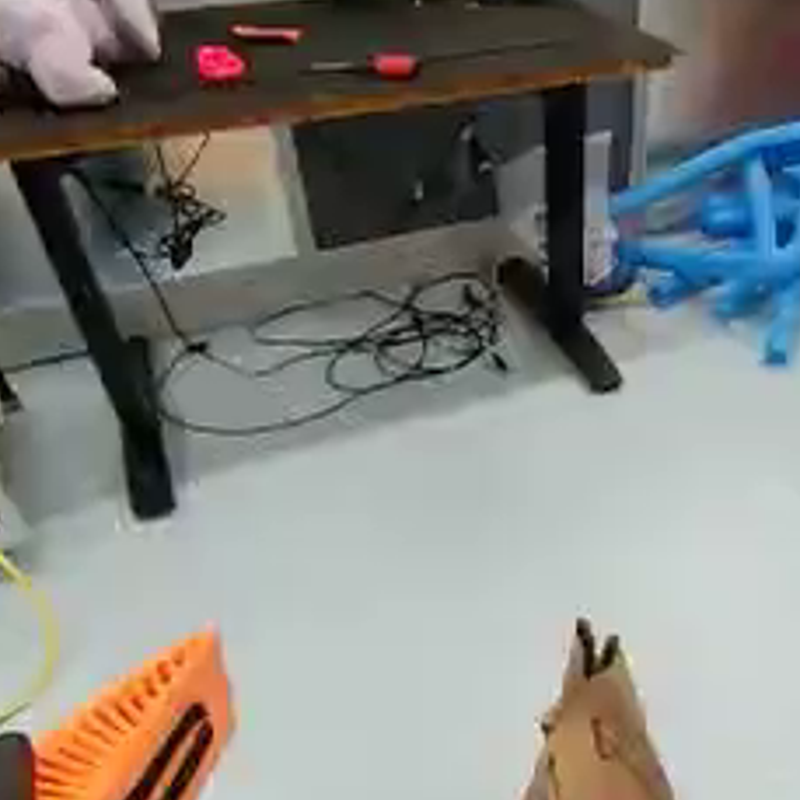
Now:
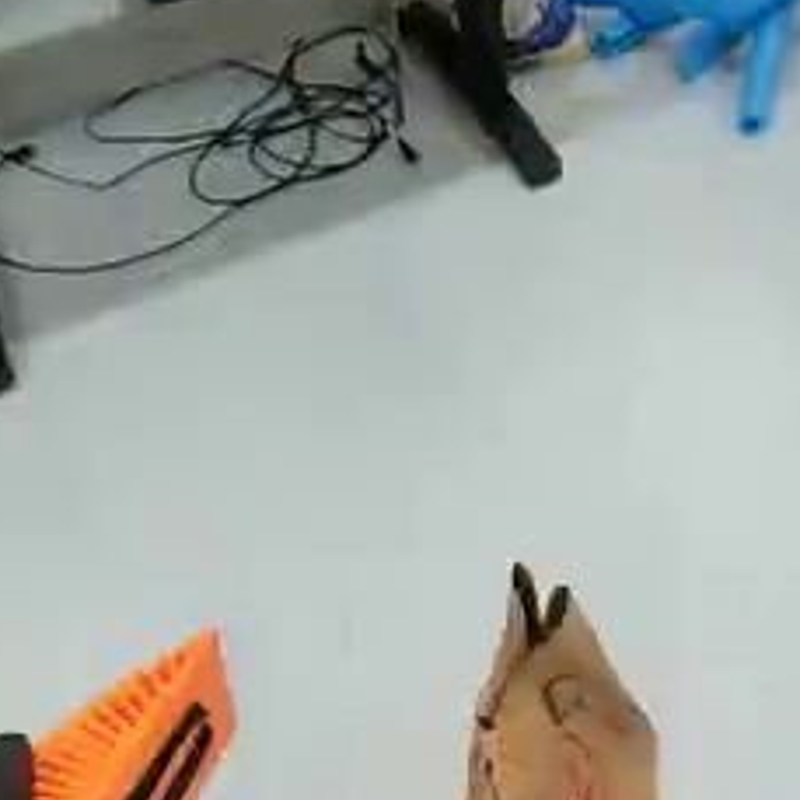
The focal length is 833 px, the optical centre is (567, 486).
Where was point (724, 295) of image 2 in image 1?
[750, 483]
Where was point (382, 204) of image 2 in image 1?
[476, 398]
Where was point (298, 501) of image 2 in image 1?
[391, 614]
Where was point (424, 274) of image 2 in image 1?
[506, 452]
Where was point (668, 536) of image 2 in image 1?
[697, 663]
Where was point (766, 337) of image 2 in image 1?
[784, 516]
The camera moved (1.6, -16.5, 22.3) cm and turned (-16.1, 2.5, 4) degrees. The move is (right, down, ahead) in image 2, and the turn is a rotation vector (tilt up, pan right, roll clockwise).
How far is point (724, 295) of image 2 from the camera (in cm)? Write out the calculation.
Match in image 1: (750, 483)
Lens distortion: small
Without the rotation = (750, 483) rotated by (16.1, -2.5, -4) degrees = (710, 231)
Shift in y = 231 - 295 = -64 px
Pixels from centre = 231 - 486 = -255 px
Depth = (focal length * move down - pixels from centre * move ahead) / shift = (833 * (-16.5) - (-255) * 22.3) / (-64) = (-13744.5 - (-5686.5)) / (-64) = -8058 / (-64) = 125.9 cm
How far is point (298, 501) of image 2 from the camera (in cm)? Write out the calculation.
Match in image 1: (391, 614)
Lens distortion: small
Without the rotation = (391, 614) rotated by (16.1, -2.5, -4) degrees = (355, 392)
Shift in y = 392 - 501 = -109 px
Pixels from centre = 392 - 486 = -94 px
Depth = (focal length * move down - pixels from centre * move ahead) / shift = (833 * (-16.5) - (-94) * 22.3) / (-109) = (-13744.5 - (-2096.2)) / (-109) = -11648.3 / (-109) = 106.9 cm
